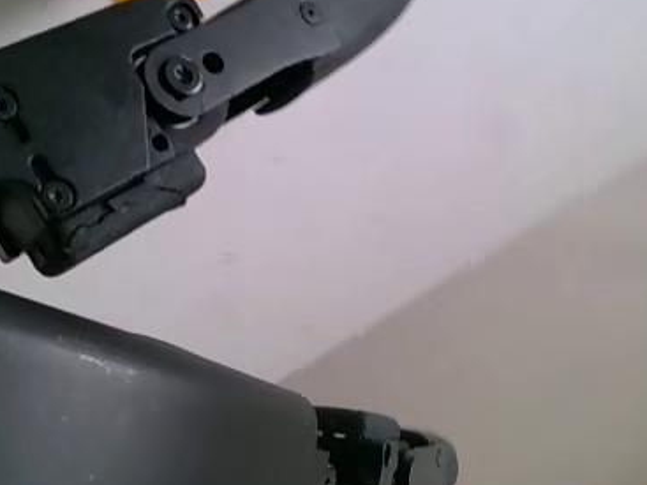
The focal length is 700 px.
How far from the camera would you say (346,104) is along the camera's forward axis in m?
0.385

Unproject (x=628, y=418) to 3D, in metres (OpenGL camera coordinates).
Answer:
(0.285, -0.166, -0.680)

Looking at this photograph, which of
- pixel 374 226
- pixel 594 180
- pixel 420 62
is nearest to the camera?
pixel 420 62

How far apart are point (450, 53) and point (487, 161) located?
0.453 feet

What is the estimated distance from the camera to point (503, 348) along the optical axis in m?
0.694

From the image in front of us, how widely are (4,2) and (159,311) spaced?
24.2 centimetres

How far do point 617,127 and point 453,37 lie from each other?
0.825 feet

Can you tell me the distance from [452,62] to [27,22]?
0.243 metres

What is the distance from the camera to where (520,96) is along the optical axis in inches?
18.44

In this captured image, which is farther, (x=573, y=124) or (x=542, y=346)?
(x=542, y=346)

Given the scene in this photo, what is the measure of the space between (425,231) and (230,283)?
0.175 m

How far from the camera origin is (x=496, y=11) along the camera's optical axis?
389mm

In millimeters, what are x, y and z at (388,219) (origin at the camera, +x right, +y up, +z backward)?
(46, 17, -507)

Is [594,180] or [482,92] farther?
[594,180]

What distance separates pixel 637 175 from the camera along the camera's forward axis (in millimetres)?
679

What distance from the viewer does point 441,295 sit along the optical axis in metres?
0.678

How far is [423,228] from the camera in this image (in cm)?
54.8

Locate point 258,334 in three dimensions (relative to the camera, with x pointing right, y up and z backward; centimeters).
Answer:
(-5.1, -7.1, -53.8)

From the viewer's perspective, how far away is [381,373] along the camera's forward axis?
70.1 centimetres

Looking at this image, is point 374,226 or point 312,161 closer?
point 312,161

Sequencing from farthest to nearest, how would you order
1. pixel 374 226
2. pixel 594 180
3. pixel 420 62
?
pixel 594 180 → pixel 374 226 → pixel 420 62

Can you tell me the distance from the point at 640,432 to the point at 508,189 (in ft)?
0.938

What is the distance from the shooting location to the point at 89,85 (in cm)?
8.2
